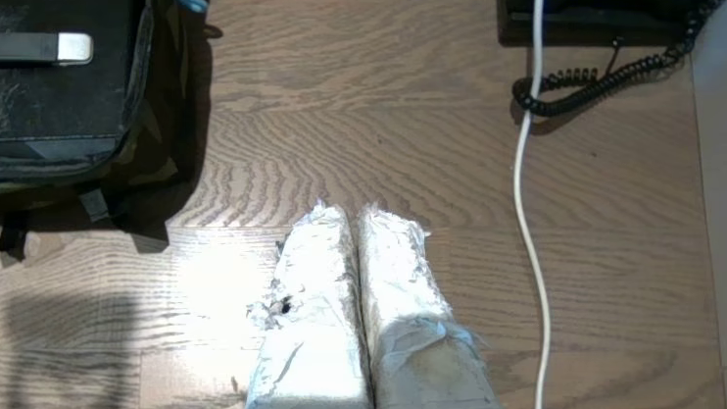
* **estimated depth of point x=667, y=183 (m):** 0.738
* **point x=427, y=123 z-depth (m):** 0.744
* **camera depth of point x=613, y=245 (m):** 0.715
